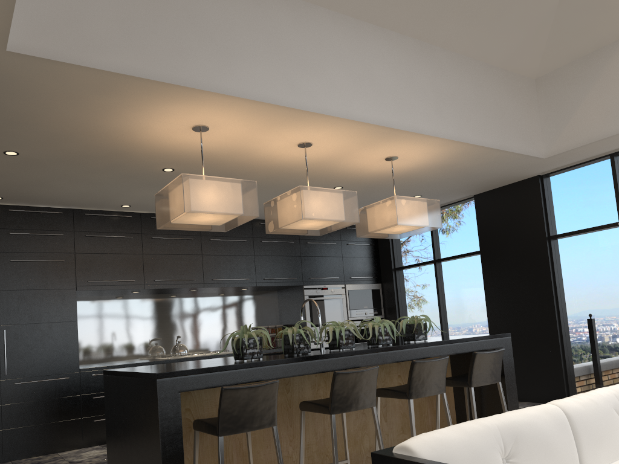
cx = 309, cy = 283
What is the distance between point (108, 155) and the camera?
13.9 feet

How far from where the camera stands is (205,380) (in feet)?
9.90

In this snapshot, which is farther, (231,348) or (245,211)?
(231,348)

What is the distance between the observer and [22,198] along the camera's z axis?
5190 mm

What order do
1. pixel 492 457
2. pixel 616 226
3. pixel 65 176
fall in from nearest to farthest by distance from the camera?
pixel 492 457 → pixel 65 176 → pixel 616 226

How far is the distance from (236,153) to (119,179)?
1.21 m

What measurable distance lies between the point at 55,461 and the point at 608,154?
6095mm

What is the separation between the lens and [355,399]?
11.5 ft

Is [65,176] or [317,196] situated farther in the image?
[65,176]

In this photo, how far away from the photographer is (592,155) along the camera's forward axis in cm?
532

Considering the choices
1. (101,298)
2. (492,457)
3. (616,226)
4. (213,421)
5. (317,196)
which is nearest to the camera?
(492,457)

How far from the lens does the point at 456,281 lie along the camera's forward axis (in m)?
7.01

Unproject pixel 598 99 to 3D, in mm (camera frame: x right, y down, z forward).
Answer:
(2627, -1664, 4846)

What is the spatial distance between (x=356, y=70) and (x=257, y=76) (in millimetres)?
884

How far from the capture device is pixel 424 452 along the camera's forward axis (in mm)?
1933

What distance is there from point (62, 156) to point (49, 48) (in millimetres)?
1526

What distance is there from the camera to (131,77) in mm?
3025

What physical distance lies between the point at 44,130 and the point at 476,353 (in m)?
3.54

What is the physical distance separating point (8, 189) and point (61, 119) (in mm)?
1796

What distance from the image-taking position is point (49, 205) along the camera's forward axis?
18.1 feet

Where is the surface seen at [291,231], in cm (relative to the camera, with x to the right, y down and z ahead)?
(-15, -43, 448)

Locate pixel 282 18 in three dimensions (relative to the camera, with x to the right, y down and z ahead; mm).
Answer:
(-184, -1815, 3656)

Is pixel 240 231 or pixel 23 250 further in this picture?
pixel 240 231
